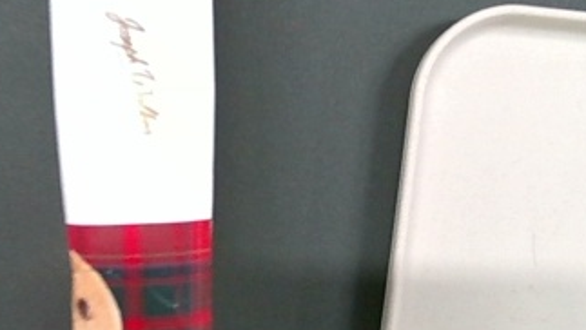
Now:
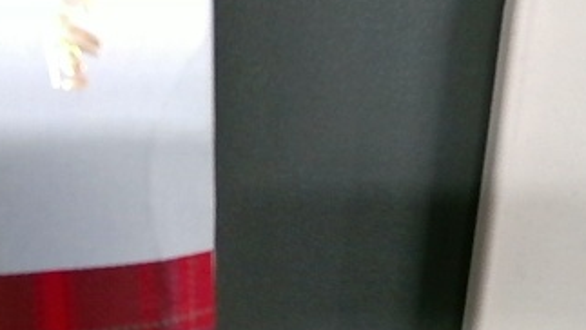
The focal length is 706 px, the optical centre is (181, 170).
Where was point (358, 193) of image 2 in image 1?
[315, 208]
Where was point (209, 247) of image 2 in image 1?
[209, 217]
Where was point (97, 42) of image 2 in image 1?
[160, 112]
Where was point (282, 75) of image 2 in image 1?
[265, 128]
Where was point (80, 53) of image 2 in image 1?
[152, 117]
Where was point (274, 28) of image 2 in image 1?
[260, 97]
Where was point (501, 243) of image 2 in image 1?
[412, 246]
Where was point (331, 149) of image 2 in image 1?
[297, 178]
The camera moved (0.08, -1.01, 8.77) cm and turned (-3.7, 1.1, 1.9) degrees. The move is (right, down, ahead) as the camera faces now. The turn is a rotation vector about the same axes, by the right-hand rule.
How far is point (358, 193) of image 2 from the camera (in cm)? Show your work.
Match in image 1: (315, 208)
Lens distortion: small
With the camera's turn undone = (315, 208) rotated by (3.7, -1.1, -1.9) degrees = (301, 158)
Shift in x = 301 - 358 = -57 px
Pixels from centre = 301 - 181 = 120 px
Depth = (focal length * move right - pixels from centre * move ahead) / shift = (706 * 0.08 - 120 * 8.77) / (-57) = (56.48 - 1052.4) / (-57) = -995.92 / (-57) = 17.5 cm
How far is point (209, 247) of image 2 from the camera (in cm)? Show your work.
Match in image 1: (209, 217)
Lens distortion: small
With the camera's turn undone = (209, 217) rotated by (3.7, -1.1, -1.9) degrees = (196, 171)
Shift in y = 171 - 247 = -76 px
Pixels from centre = 171 - 170 = 1 px
Depth = (focal length * move down - pixels from centre * move ahead) / shift = (706 * (-1.01) - 1 * 8.77) / (-76) = (-713.06 - 8.77) / (-76) = -721.83 / (-76) = 9.5 cm
